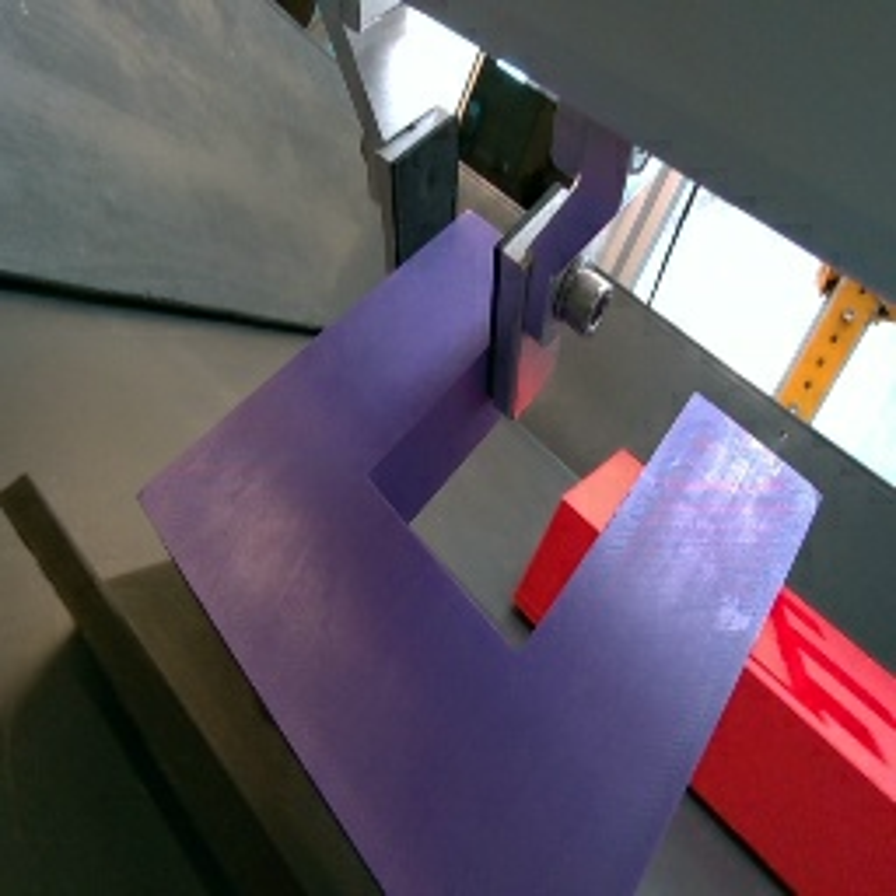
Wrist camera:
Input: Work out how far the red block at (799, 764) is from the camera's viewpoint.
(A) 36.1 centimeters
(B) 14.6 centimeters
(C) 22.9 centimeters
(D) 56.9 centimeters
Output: (C)
